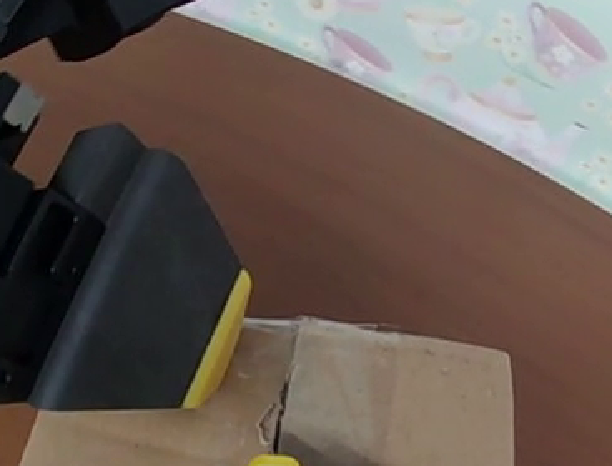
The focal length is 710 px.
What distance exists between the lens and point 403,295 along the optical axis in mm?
429

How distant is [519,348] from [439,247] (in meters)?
0.087

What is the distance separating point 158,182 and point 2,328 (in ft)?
0.147

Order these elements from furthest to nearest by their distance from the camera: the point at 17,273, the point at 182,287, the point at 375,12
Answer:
the point at 375,12, the point at 182,287, the point at 17,273

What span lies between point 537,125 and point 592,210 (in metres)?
0.086

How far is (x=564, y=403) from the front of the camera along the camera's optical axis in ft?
1.289

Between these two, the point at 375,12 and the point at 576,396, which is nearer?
the point at 576,396

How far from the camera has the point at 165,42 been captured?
1.904ft

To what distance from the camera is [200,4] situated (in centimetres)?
64.6

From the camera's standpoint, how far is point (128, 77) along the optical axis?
53.9cm

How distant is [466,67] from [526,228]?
0.152 m

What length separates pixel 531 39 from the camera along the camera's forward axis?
0.512m

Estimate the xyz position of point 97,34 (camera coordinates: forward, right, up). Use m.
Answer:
(0.187, -0.058, 0.058)

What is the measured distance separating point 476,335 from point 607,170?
0.747 feet

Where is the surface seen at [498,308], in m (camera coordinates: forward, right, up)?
(0.433, 0.122, -0.046)

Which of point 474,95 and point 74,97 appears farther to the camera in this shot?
point 474,95

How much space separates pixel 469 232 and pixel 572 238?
8.5cm

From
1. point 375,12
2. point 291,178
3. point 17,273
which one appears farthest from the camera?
point 375,12

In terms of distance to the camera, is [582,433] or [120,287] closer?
[120,287]

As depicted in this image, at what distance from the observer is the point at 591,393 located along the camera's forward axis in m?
0.400

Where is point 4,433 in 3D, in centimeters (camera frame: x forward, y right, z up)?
(32.8, -15.7, -10.0)

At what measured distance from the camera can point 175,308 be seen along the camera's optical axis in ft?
0.496

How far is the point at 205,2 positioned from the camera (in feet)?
2.112
